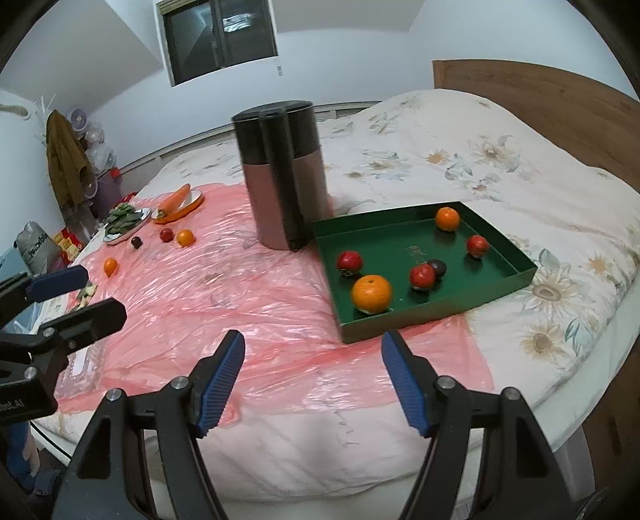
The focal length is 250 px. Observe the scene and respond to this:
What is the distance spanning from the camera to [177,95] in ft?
4.781

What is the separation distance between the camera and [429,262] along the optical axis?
0.297 meters

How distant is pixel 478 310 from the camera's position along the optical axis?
252mm

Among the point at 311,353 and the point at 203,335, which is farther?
the point at 203,335

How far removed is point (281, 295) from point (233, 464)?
0.206 meters

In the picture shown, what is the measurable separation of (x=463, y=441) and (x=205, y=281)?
1.230 feet

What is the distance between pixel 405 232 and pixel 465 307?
184 mm

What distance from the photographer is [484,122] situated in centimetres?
58.8

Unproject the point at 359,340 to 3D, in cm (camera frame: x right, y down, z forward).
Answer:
(4.8, 7.4, 24.6)

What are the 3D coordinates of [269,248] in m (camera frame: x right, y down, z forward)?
(-0.078, -0.036, 0.429)

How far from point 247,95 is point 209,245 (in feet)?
6.000

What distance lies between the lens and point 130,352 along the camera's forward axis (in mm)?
252

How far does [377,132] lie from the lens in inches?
34.83

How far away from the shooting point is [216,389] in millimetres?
78

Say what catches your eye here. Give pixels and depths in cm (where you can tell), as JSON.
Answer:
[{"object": "dark plum", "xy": [437, 268], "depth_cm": 28.7}, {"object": "green tray", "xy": [516, 272]}]

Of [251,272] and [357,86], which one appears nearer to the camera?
[251,272]

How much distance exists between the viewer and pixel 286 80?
1567mm

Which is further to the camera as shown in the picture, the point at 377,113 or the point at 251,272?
the point at 377,113
